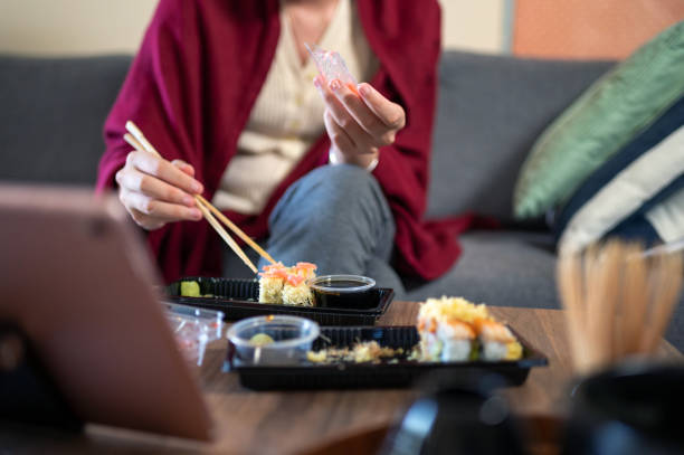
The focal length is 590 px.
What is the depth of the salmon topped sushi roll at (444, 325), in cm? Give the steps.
Endpoints: (445, 296), (445, 362)
Real span ≈ 6.7 cm
Span in the image = 362 − 296 = 66 px
Distance = focal length × real span ÷ span in the image = 590 × 6.7 ÷ 66 = 59.9 cm
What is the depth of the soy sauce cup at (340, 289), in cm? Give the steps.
Endpoints: (312, 291), (376, 291)
Real span ≈ 8.6 cm
Span in the image = 376 − 312 = 64 px
Distance = focal length × real span ÷ span in the image = 590 × 8.6 ÷ 64 = 79.3 cm
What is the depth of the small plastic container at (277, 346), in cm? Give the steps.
Endpoints: (226, 335), (320, 335)
Real span ≈ 9.6 cm
Span in the image = 320 − 226 = 94 px
Distance = focal length × real span ÷ span in the image = 590 × 9.6 ÷ 94 = 60.3 cm
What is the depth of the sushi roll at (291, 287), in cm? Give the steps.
Endpoints: (258, 276), (316, 276)
Real span ≈ 8.0 cm
Span in the image = 316 − 258 = 58 px
Distance = focal length × real span ÷ span in the image = 590 × 8.0 ÷ 58 = 81.4 cm
